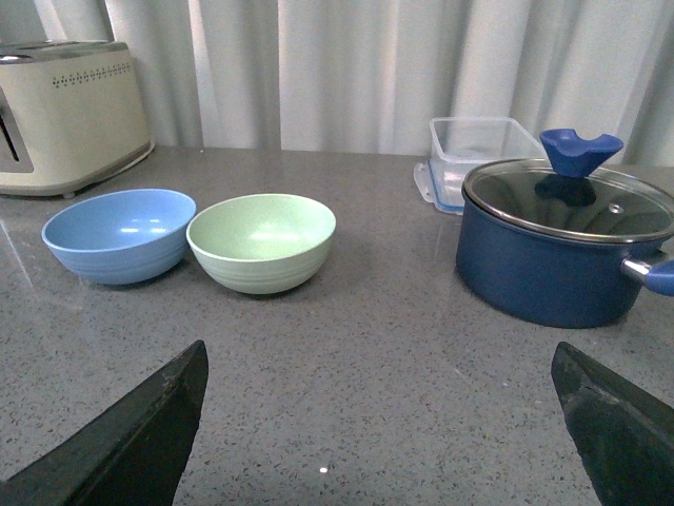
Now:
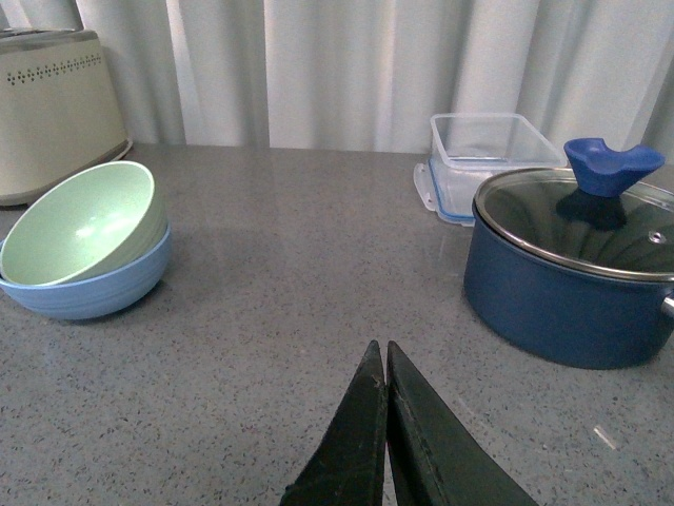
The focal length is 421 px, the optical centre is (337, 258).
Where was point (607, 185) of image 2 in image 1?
[574, 166]
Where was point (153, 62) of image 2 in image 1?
[175, 71]
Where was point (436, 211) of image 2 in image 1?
[433, 202]
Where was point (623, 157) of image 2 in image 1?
[590, 143]
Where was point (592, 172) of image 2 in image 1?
[562, 155]
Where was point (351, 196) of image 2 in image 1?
[356, 191]
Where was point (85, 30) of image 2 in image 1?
[116, 41]
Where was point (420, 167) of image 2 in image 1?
[420, 166]
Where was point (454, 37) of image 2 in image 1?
[452, 48]
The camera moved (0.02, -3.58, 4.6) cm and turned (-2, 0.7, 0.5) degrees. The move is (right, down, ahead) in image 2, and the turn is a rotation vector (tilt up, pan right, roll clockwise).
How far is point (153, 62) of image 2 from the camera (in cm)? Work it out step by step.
Match in image 1: (175, 71)
Lens distortion: small
Without the rotation = (175, 71) rotated by (2, -0.7, -0.5) degrees = (165, 54)
Disparity in x = 165 − 153 = 12 px
Pixels from centre = 165 − 337 = -172 px
Depth = (focal length × move right − pixels from centre × move ahead) ÷ disparity = (421 × 0.02 − (-172) × 4.6) ÷ 12 = (8.42 − (-791.2)) ÷ 12 = 799.62 ÷ 12 = 66.6 cm
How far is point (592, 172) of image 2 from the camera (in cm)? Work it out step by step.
Match in image 1: (562, 155)
Lens distortion: small
Without the rotation = (562, 155) rotated by (2, -0.7, -0.5) degrees = (557, 138)
Disparity in x = 557 − 592 = -35 px
Pixels from centre = 557 − 337 = 220 px
Depth = (focal length × move right − pixels from centre × move ahead) ÷ disparity = (421 × 0.02 − 220 × 4.6) ÷ (-35) = (8.42 − 1012) ÷ (-35) = -1003.58 ÷ (-35) = 28.7 cm
